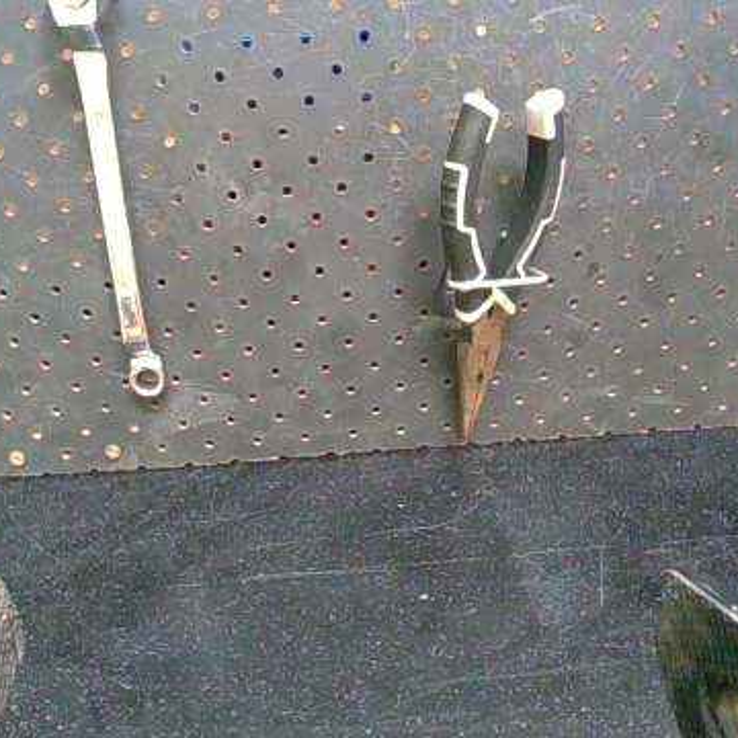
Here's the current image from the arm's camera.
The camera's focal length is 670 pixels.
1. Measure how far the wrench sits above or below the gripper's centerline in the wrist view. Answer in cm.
Up: 7.1 centimetres
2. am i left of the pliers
Yes
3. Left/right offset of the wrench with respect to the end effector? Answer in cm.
Left: 11.7 centimetres
